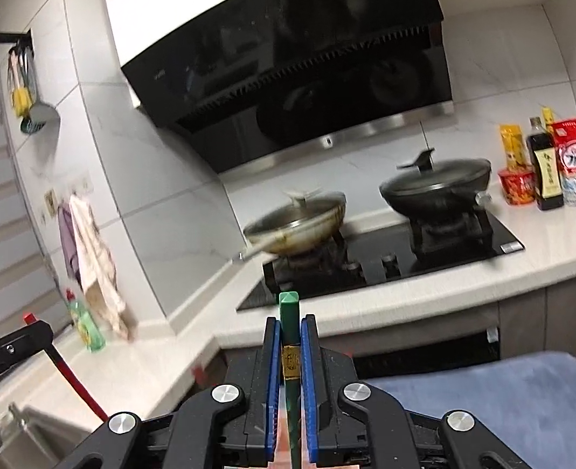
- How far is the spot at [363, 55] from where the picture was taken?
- About 0.853 meters.
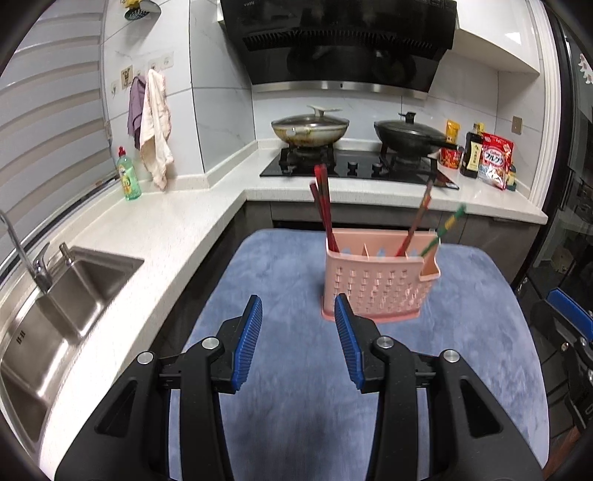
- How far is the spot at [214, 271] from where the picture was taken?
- About 0.562 meters.
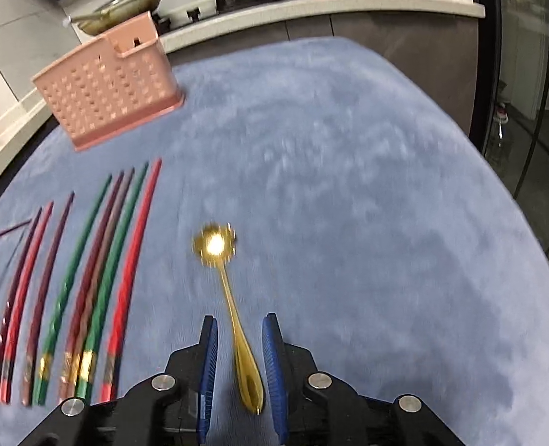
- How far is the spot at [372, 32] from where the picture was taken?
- About 0.666 meters.
